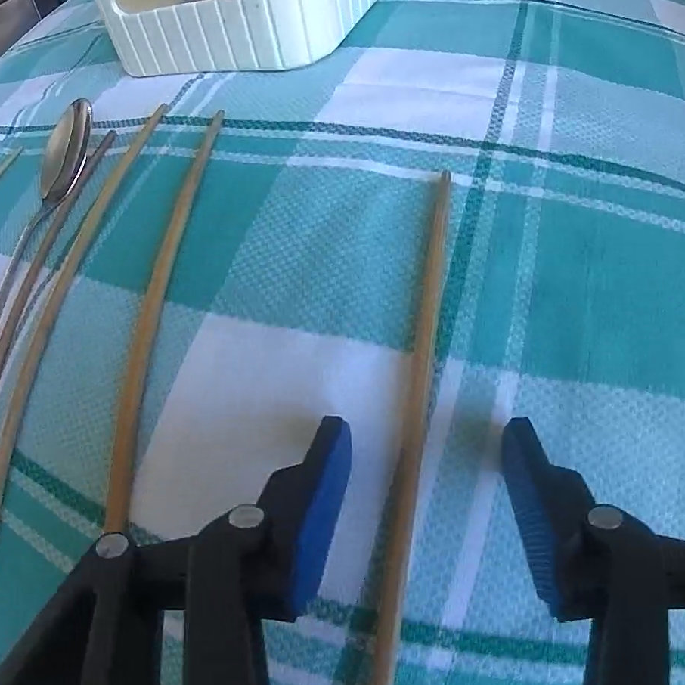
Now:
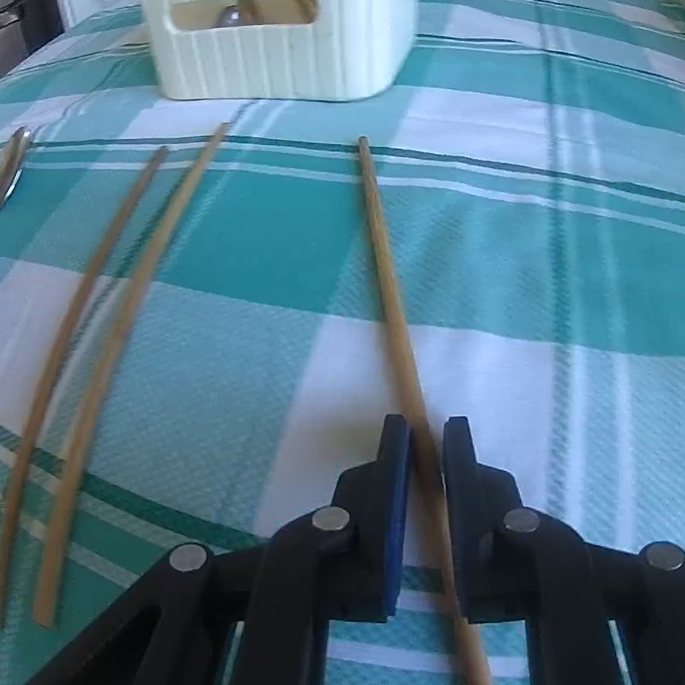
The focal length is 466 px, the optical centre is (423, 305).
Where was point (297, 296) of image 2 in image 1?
[187, 292]
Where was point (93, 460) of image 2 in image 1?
[22, 439]
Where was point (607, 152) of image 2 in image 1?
[565, 117]
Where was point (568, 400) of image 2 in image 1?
[429, 423]
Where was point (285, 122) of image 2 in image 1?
[220, 98]
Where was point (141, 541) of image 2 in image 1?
[49, 512]
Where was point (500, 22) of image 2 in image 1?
out of view
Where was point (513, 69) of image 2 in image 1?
[480, 22]
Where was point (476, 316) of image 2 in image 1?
[347, 319]
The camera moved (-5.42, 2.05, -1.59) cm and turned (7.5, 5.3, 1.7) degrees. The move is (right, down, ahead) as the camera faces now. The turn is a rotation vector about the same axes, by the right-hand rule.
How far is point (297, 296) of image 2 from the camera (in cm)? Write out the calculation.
Same point in image 1: (187, 292)
Lens distortion: too large to triangulate
Depth by eye ≈ 15.8 cm
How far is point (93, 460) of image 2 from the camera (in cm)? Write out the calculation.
Same point in image 1: (22, 439)
Lens distortion: too large to triangulate
Depth by eye ≈ 11.4 cm
